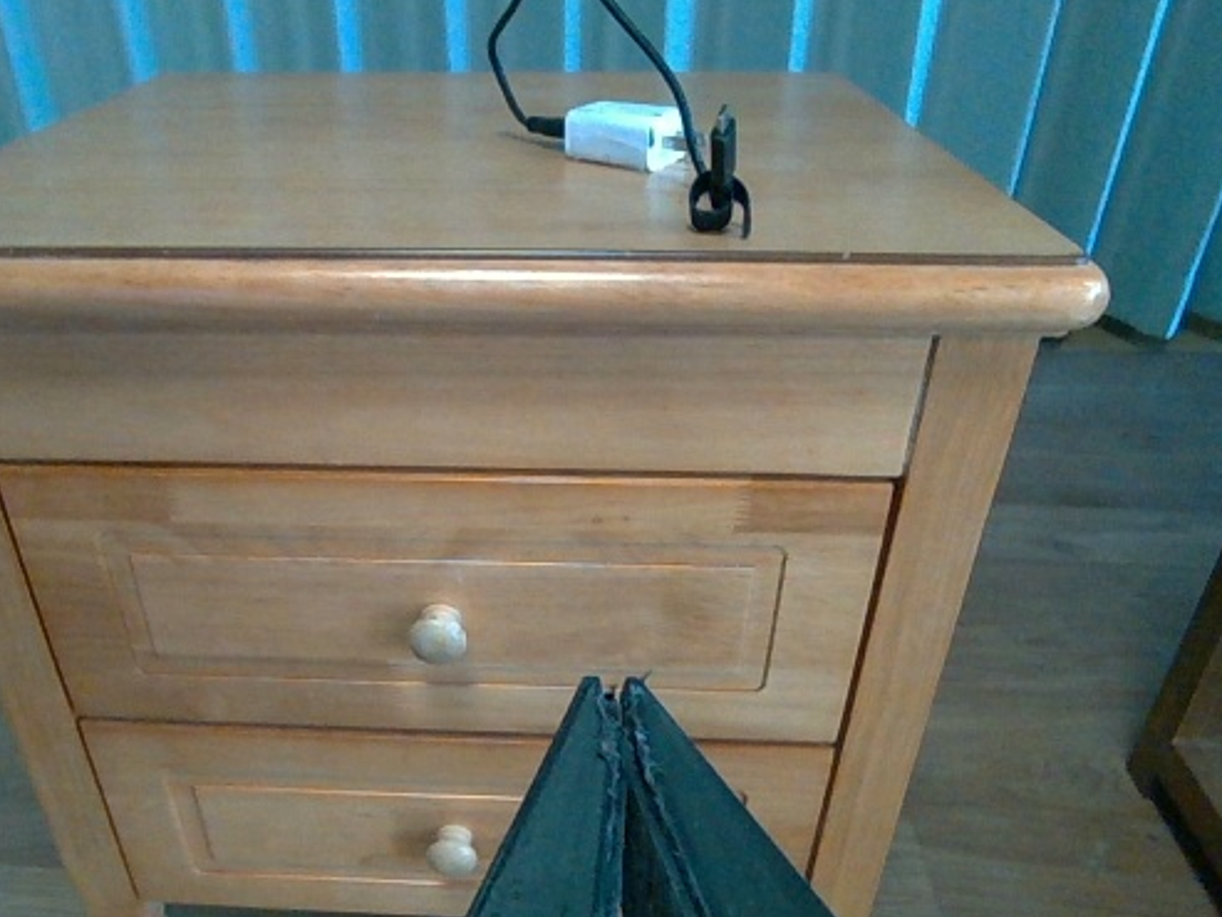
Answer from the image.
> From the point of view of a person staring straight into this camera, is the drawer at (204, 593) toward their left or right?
right
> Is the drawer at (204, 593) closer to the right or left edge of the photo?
left
